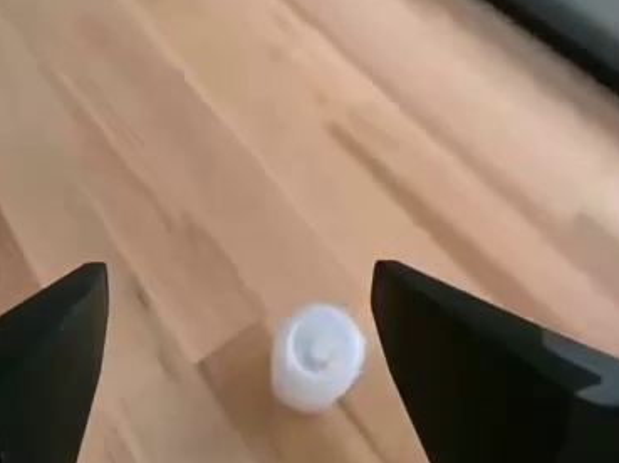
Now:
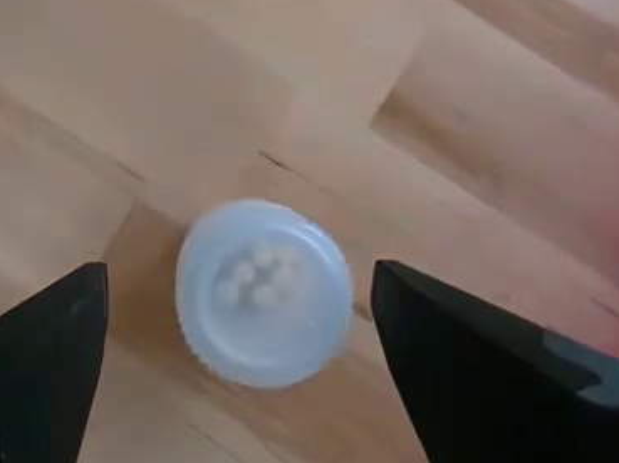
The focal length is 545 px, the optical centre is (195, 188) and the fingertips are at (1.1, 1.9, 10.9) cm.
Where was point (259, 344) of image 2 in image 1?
[316, 361]
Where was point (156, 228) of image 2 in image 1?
[265, 338]
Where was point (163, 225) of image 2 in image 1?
[266, 337]
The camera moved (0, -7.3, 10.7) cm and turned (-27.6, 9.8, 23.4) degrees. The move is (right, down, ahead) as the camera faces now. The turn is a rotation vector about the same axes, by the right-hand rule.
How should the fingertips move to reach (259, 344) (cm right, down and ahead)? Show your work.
In image 1: (316, 361)
Lens distortion: small
Without the rotation = (316, 361) rotated by (27.6, -9.8, -23.4) degrees = (224, 57)
Disparity in y = 57 − 344 = -287 px
Pixels from centre = 57 − 188 = -131 px
Depth = (focal length × move down − pixels from centre × move ahead) ÷ disparity = (545 × (-7.3) − (-131) × 10.7) ÷ (-287) = (-3978.5 − (-1401.7)) ÷ (-287) = -2576.8 ÷ (-287) = 9.0 cm
Right of the camera = (x − centre x) × depth ÷ focal length = (259 − 195) × 9.0 ÷ 545 = 1.1 cm
Down from the camera = (y − centre y) × depth ÷ focal length = (344 − 188) × 9.0 ÷ 545 = 2.6 cm
Offset = (right, down, depth) − fingertips = (1.1, 2.6, 9.0) − (1.1, 1.9, 10.9) = (0.0, 0.7, -1.9) cm
If I closed now, would that point be between the fingertips? yes
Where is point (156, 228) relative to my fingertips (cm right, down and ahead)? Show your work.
In image 1: (265, 338)
Lens distortion: small
Without the rotation = (265, 338) rotated by (27.6, -9.8, -23.4) degrees = (171, 56)
Disparity in y = 56 − 228 = -172 px
Pixels from centre = 56 − 188 = -132 px
Depth = (focal length × move down − pixels from centre × move ahead) ÷ disparity = (545 × (-7.3) − (-132) × 10.7) ÷ (-172) = (-3978.5 − (-1412.4)) ÷ (-172) = -2566.1 ÷ (-172) = 14.9 cm
Right of the camera = (x − centre x) × depth ÷ focal length = (156 − 195) × 14.9 ÷ 545 = -1.1 cm
Down from the camera = (y − centre y) × depth ÷ focal length = (228 − 188) × 14.9 ÷ 545 = 1.1 cm
Offset = (right, down, depth) − fingertips = (-1.1, 1.1, 14.9) − (1.1, 1.9, 10.9) = (-2.2, -0.8, 4.0) cm
If I closed now, would that point be between the fingertips? no
